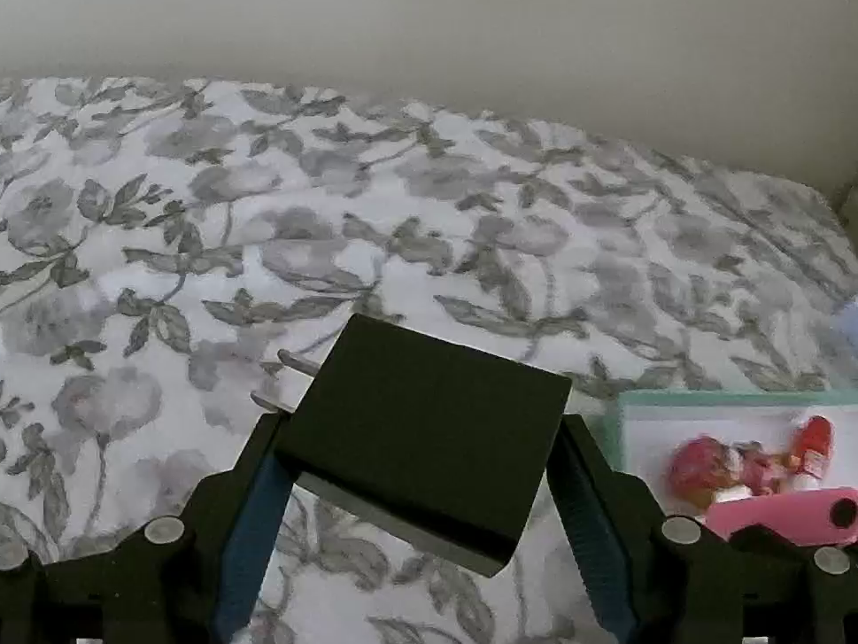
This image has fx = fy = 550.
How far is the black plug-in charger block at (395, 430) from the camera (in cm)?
11.2
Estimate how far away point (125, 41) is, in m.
0.459
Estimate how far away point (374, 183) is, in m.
0.400
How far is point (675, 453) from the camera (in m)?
0.284
